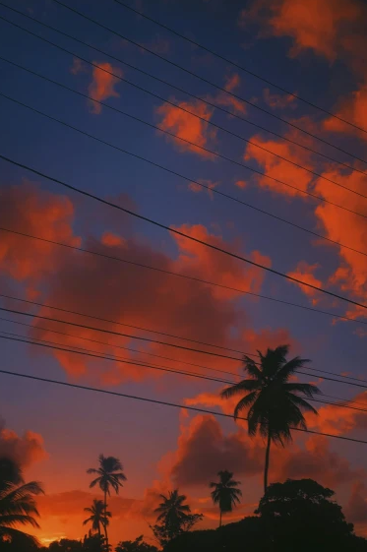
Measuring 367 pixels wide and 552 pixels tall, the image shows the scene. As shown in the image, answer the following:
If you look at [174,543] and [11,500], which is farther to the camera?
[11,500]

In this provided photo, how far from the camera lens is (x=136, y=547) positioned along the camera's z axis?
2786 centimetres

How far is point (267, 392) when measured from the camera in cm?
2622

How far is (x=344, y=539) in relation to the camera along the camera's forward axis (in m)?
16.8

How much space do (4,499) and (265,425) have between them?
16866mm

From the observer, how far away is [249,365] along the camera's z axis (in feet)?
91.6

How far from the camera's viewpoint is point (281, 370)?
2706 cm

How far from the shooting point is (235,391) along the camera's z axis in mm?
26765

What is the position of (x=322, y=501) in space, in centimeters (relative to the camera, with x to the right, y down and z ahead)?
(743, 1203, 2077)

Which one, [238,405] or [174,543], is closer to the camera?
[174,543]

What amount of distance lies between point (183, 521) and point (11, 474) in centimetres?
3449

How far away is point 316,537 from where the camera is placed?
54.4ft

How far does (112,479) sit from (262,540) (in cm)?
3990

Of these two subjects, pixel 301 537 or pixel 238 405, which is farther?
pixel 238 405

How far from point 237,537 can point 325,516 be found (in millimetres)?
4388

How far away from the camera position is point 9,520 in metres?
24.7

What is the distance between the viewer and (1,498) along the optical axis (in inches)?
982

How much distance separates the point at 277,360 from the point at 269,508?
32.2 feet

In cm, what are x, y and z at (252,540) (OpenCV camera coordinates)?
(301, 1147, 1696)

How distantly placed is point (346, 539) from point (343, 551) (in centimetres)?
64

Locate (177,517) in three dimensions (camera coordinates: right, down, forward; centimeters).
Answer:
(-68, 3225, 5294)
